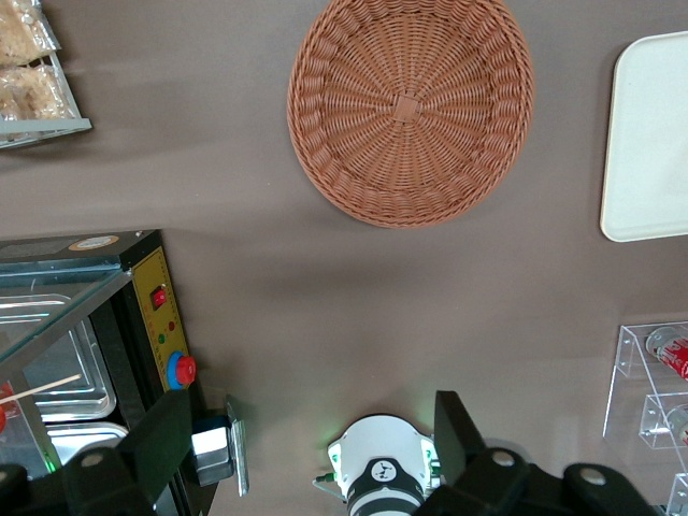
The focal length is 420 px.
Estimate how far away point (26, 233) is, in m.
0.62
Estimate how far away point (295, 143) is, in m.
0.51
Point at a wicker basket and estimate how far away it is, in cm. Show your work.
Position in the image: (410, 110)
Opposite edges: (288, 113), (530, 113)
Span in pixels = 530 - 288 = 242 px
Actual span ~ 28.9 cm
Depth = focal length * actual span / span in pixels = 420 * 28.9 / 242 = 50.2 cm
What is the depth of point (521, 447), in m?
0.75
